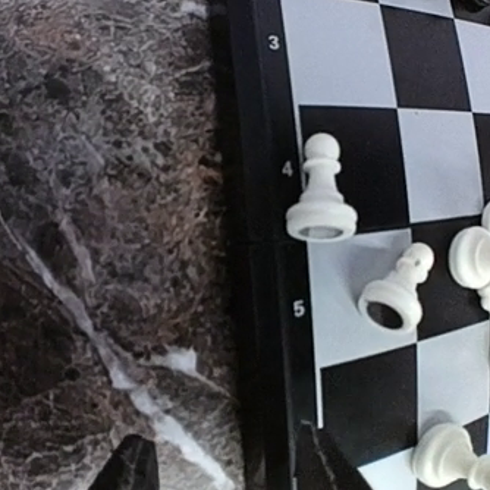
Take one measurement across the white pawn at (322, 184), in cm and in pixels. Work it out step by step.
Actual span ≈ 2.5 cm
Endpoints: (322, 134), (322, 241)
Span in the image = 241 − 134 = 107 px
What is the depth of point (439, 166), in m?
0.135
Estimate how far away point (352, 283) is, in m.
0.121
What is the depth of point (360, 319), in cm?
12.1
